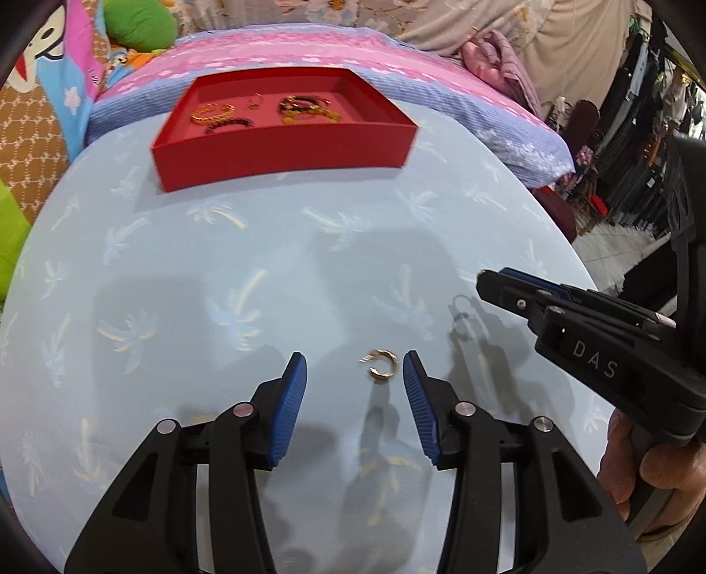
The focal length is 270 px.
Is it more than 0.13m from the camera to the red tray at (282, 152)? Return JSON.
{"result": true}
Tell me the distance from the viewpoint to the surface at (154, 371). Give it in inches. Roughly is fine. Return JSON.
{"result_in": 5}
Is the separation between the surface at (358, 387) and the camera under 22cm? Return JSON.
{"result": true}
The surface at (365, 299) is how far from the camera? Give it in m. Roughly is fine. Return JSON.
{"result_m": 0.17}
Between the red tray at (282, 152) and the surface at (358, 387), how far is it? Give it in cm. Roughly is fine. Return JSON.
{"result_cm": 19}
